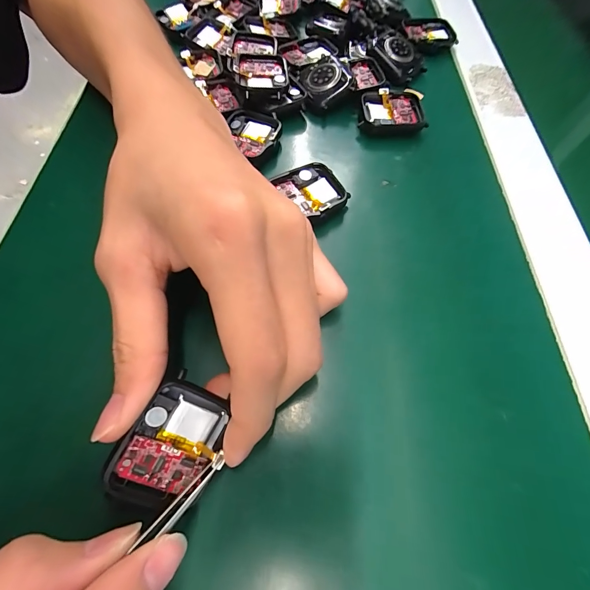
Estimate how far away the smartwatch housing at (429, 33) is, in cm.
26.9
